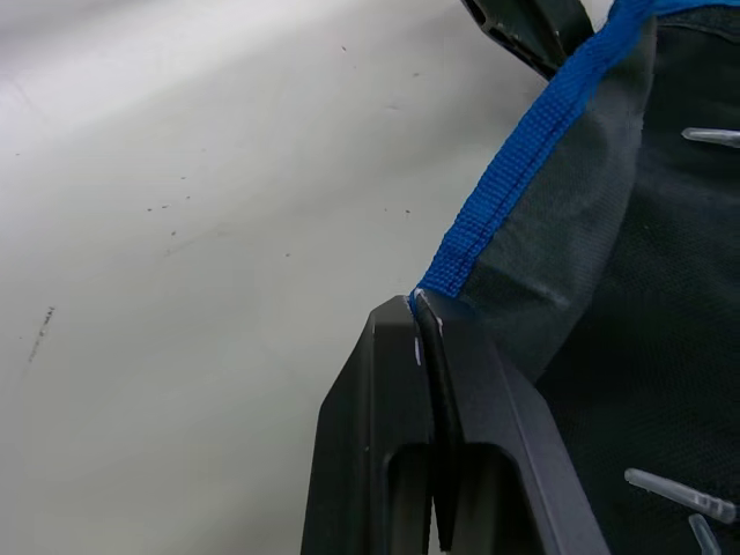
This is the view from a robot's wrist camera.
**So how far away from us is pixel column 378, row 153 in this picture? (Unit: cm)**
The depth is 14.9 centimetres.

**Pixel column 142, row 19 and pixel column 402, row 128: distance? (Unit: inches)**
I get 4.6 inches.

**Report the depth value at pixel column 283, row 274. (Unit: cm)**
About 13.1 centimetres.

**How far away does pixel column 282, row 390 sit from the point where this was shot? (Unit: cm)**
That's 11.5 centimetres.

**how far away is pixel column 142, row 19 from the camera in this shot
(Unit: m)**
Depth: 0.175 metres.

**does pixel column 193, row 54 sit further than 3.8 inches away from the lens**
yes

